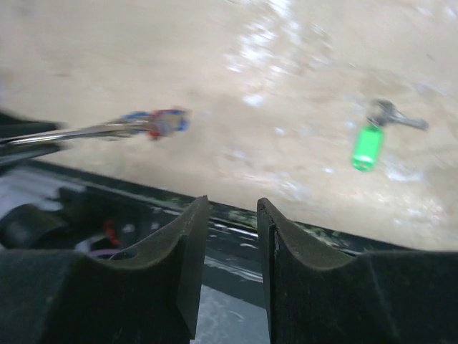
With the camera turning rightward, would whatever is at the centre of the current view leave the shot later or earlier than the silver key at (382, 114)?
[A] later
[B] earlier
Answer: [B] earlier
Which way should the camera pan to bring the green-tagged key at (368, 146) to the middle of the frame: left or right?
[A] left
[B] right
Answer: [B] right
